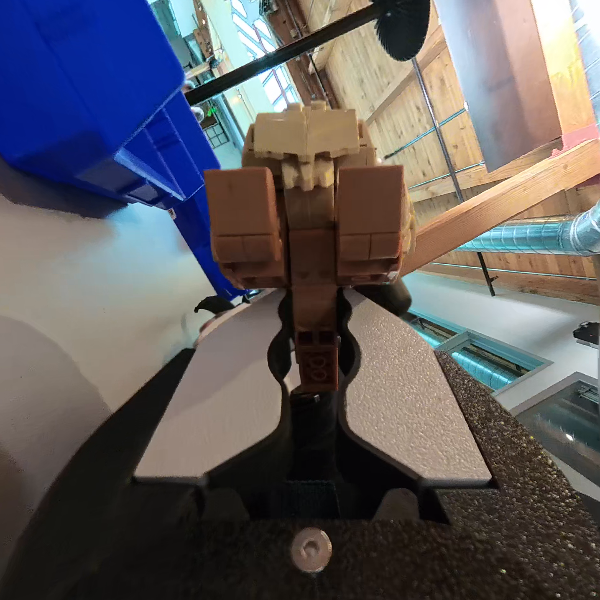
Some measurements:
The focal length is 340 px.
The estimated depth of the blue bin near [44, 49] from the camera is 6.8 inches.
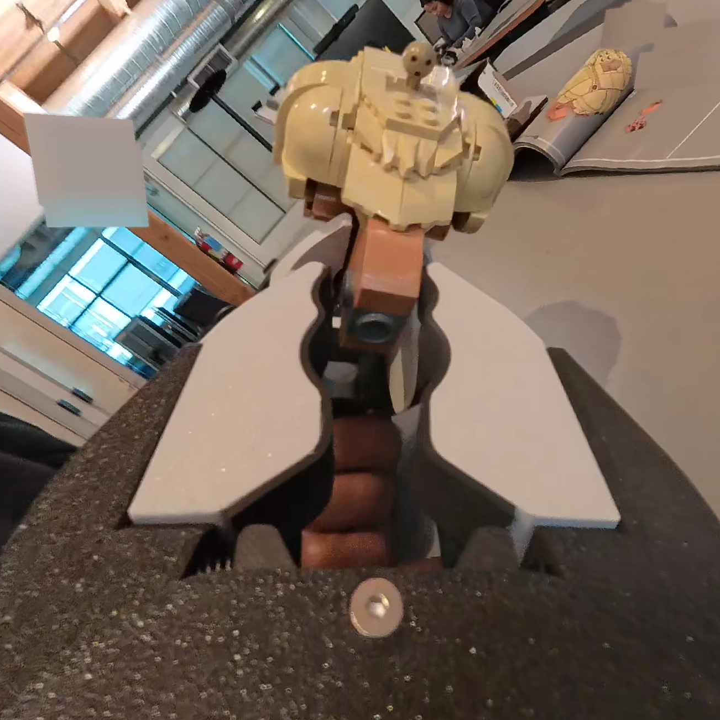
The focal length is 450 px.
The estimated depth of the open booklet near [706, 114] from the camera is 8.8 inches.
